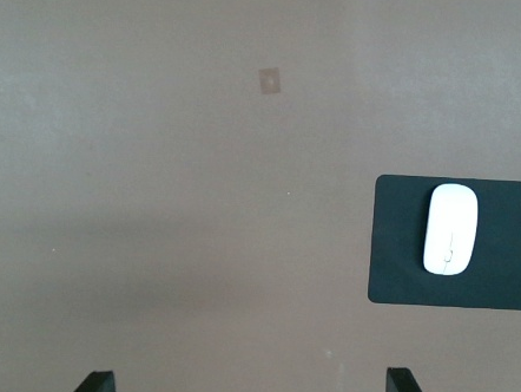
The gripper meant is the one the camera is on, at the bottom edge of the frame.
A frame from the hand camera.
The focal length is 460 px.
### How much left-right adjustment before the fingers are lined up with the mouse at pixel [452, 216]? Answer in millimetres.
Best guess: 215 millimetres right.

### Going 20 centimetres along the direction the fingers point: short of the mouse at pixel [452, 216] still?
Yep.

